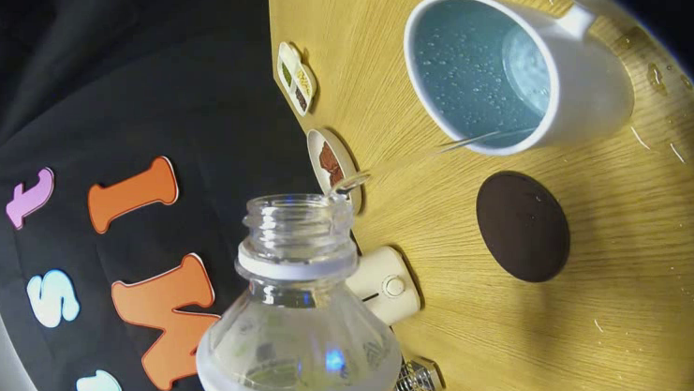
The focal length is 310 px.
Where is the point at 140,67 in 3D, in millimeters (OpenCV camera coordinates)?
(-676, -574, 815)

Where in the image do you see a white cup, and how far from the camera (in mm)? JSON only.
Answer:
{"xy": [515, 75], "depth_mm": 138}

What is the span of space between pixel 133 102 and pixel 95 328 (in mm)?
796

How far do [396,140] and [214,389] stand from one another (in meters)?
0.327

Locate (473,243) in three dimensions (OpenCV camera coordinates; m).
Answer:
(0.124, 0.047, 0.279)

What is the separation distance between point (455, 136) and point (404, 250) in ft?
1.053

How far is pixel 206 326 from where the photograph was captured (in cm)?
59.9

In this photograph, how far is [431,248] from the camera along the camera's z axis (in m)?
0.353

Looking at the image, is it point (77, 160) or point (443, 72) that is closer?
point (443, 72)

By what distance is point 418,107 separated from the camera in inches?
11.24

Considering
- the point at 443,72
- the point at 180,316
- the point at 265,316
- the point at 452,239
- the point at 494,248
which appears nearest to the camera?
the point at 265,316

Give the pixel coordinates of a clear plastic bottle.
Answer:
[299, 347]

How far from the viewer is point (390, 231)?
442 millimetres

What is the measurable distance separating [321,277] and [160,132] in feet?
2.880

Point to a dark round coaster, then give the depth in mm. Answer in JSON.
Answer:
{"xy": [523, 226], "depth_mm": 209}

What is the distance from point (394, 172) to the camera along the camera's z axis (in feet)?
1.231

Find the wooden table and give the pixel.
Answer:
(629, 328)

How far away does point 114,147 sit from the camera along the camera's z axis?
0.717 metres

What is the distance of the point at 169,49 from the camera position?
84.7 cm

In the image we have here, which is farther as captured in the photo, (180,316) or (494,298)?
(180,316)

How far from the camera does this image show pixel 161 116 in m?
0.762
